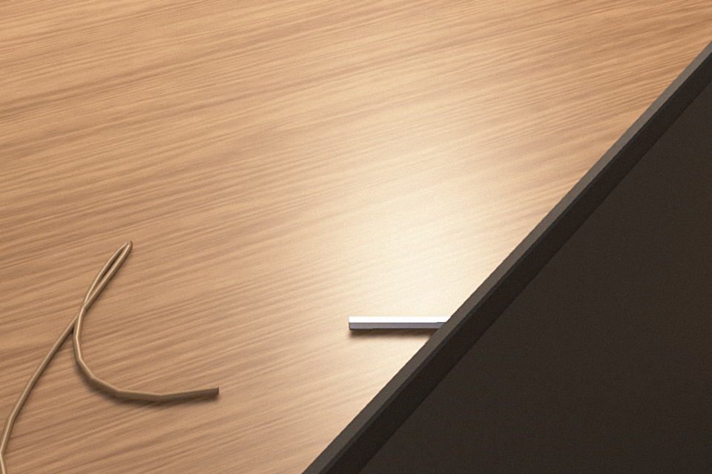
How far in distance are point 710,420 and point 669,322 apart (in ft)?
0.169

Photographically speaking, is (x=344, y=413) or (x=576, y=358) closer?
(x=576, y=358)

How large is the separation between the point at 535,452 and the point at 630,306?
0.257ft

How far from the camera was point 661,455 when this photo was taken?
42.9cm

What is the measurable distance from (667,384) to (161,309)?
324mm

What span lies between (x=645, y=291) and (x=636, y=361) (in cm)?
2.8

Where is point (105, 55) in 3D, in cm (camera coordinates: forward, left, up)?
(91.6, 20.7, 15.1)

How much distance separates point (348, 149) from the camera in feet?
2.562

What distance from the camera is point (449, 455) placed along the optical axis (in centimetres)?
34.1

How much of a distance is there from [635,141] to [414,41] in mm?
494

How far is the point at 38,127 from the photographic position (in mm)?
831

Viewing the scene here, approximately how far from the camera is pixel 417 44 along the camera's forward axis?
35.39 inches

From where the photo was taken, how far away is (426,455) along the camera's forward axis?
0.334 meters

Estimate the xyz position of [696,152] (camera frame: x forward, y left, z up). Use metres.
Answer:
(0.461, -0.142, 0.035)

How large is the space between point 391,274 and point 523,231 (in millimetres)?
91

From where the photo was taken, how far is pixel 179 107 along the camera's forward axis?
841mm

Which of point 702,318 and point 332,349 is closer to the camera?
point 702,318

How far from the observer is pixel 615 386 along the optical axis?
40.9cm

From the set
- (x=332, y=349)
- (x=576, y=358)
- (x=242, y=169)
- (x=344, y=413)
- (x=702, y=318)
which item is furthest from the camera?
(x=242, y=169)

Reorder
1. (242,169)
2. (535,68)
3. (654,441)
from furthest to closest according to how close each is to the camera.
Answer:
(535,68)
(242,169)
(654,441)

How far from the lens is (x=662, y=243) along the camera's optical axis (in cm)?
43.8

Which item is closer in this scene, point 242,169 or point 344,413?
point 344,413

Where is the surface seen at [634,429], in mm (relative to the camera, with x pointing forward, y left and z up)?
(417, -105, -72)
